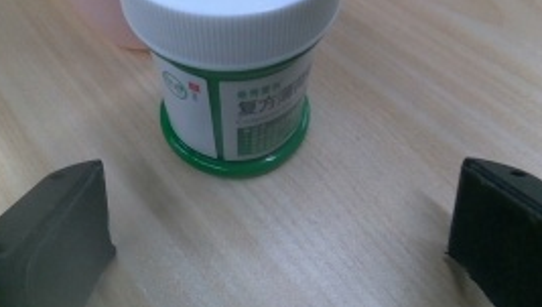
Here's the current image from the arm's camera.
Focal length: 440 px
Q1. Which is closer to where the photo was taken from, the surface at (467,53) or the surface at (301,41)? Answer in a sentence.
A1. Of the surface at (467,53) and the surface at (301,41), the lower depth value goes to the surface at (301,41).

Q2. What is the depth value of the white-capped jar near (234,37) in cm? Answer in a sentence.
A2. The depth of the white-capped jar near (234,37) is 6.7 centimetres.

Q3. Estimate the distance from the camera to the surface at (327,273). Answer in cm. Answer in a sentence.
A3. The distance from the camera to the surface at (327,273) is 10.1 centimetres.

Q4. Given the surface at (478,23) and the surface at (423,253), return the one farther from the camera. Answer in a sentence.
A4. Comparing the surface at (423,253) and the surface at (478,23), the more distant object is the surface at (478,23).

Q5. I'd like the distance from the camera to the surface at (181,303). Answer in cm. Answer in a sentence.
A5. Looking through the camera, the surface at (181,303) is about 9.6 centimetres away.

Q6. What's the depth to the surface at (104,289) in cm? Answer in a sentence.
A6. The photo places the surface at (104,289) at a depth of 9.6 centimetres.

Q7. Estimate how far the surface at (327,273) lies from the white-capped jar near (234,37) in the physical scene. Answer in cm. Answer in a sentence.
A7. The straight-line distance between the white-capped jar near (234,37) and the surface at (327,273) is 5.9 centimetres.

